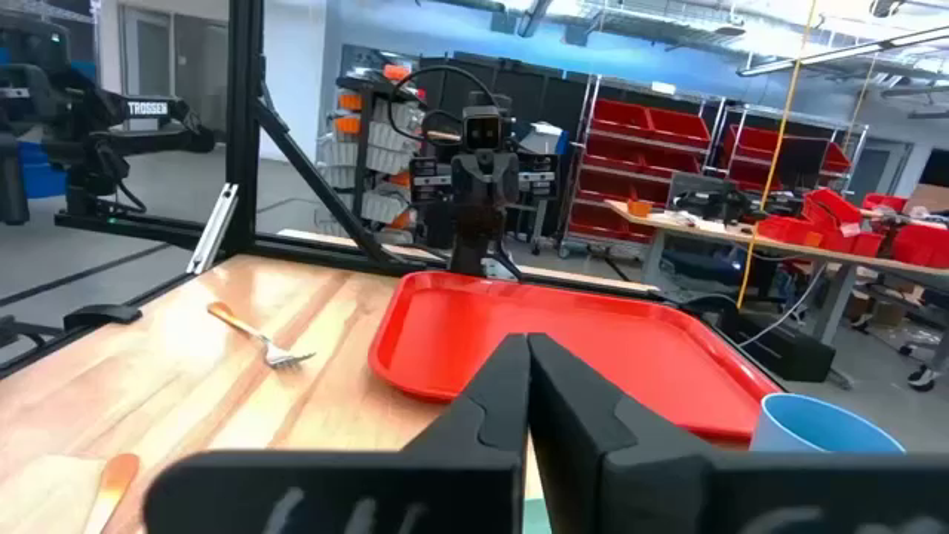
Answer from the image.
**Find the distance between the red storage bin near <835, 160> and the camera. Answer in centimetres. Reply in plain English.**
389.2 centimeters or so.

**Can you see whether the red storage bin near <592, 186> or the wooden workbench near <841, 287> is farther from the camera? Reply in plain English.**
My answer is the red storage bin.

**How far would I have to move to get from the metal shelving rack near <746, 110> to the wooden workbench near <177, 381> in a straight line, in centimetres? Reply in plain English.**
Just about 482.2 centimeters.

